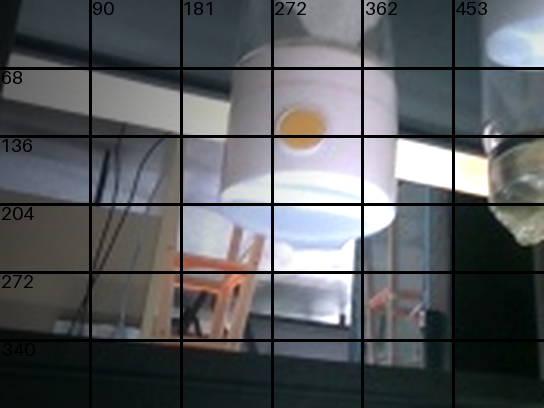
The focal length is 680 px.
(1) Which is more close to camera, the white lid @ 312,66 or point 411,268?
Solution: The white lid @ 312,66.
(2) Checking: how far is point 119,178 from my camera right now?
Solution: About 7.7 ft.
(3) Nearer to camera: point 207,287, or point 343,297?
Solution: Point 207,287.
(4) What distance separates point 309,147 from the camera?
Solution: About 0.7 ft.
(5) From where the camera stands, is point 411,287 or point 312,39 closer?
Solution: Point 312,39.
